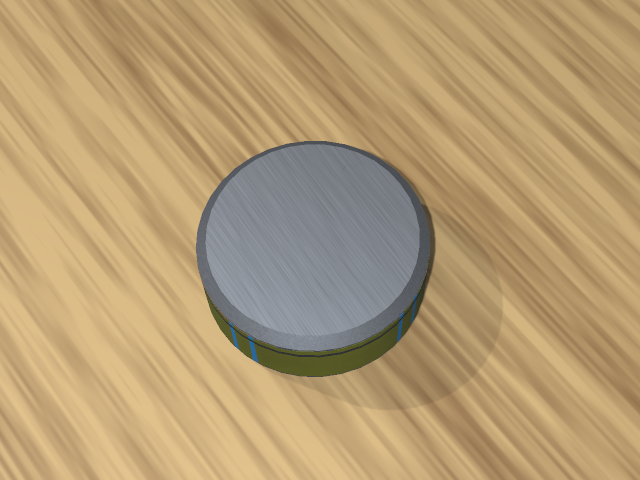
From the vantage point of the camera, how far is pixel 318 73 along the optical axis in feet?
1.54

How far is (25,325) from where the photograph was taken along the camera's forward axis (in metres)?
0.42

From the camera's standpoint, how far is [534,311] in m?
0.42

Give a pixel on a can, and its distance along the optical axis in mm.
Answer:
(313,257), 390 mm

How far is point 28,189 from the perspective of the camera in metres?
0.45

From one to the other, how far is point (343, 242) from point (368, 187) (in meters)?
0.02

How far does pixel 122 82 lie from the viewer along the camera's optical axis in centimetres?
46.8

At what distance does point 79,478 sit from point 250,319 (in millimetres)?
85

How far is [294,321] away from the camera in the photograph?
0.38m

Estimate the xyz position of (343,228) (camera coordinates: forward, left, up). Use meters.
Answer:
(0.395, -0.008, 0.004)

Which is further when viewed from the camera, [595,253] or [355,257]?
[595,253]

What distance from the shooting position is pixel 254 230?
0.40m

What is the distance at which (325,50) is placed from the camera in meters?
0.47

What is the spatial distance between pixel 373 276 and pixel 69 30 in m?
0.19

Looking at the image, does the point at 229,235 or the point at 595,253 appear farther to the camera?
the point at 595,253

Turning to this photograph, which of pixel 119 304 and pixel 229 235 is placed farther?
pixel 119 304

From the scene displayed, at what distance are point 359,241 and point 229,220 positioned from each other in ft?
0.16

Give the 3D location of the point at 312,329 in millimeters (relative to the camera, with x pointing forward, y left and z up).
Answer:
(378, 3, -31)
